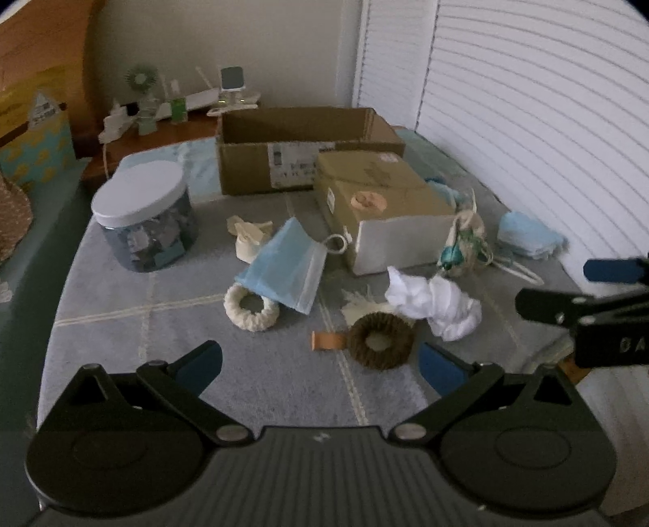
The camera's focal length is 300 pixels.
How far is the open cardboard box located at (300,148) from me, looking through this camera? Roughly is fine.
Approx. 31 cm
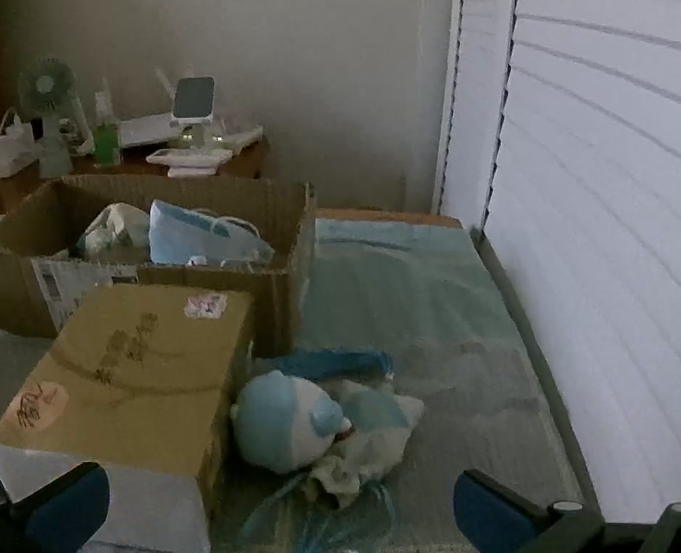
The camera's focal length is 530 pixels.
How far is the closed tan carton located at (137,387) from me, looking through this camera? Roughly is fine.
Approx. 21 cm
